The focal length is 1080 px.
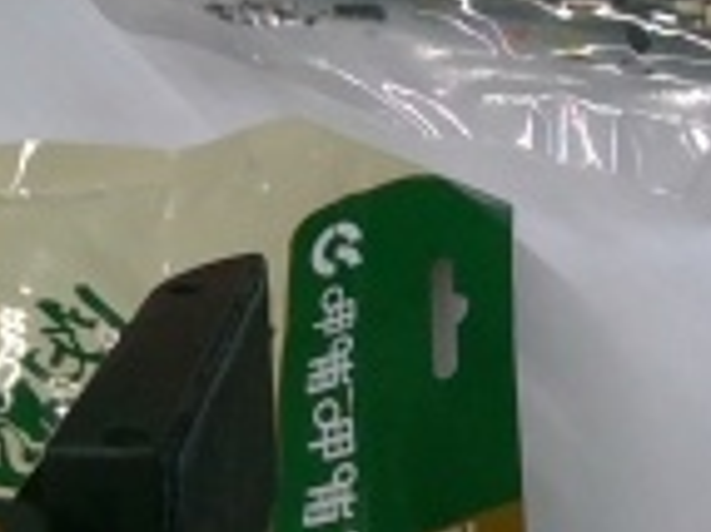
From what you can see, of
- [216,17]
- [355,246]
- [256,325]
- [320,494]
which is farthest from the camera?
[216,17]

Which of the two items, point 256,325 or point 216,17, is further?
point 216,17

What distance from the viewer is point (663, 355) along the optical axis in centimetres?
21.3

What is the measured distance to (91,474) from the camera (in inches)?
2.78

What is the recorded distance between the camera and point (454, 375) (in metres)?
0.18

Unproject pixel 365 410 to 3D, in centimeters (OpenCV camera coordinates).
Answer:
(0.2, 2.5, 18.6)

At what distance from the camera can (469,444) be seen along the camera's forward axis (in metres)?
0.17

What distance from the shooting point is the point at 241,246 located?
22.8cm

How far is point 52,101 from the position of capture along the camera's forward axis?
26.7 centimetres

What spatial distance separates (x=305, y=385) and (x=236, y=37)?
0.09m

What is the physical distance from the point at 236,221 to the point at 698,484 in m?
0.11

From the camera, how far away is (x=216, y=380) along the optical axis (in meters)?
0.08

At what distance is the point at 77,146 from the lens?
247 millimetres

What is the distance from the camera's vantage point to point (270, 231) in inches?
8.86

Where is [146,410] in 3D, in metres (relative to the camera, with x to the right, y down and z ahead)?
(-0.014, 0.010, 0.075)

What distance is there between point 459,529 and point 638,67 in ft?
0.40

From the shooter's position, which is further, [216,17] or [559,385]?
[216,17]

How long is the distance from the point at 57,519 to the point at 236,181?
0.559 feet

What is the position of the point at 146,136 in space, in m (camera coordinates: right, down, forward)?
(-0.048, -0.030, 0.258)

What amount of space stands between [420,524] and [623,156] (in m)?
0.10

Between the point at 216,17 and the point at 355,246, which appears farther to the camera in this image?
the point at 216,17

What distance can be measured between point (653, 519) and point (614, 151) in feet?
0.26

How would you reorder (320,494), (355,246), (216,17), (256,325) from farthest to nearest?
(216,17), (355,246), (320,494), (256,325)
